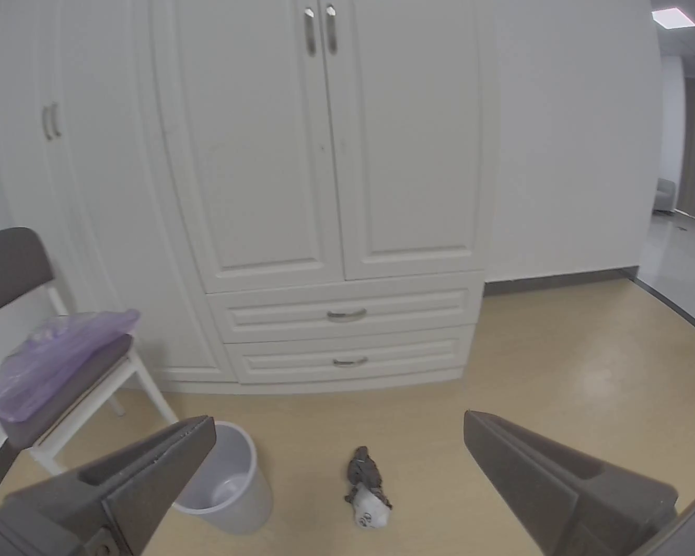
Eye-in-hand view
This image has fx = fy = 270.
point (530, 474) depth estimate: 5 centimeters
point (439, 193) depth estimate: 62 centimeters
point (460, 255) depth estimate: 69 centimeters
point (285, 450) depth estimate: 72 centimeters
point (296, 290) depth estimate: 72 centimeters
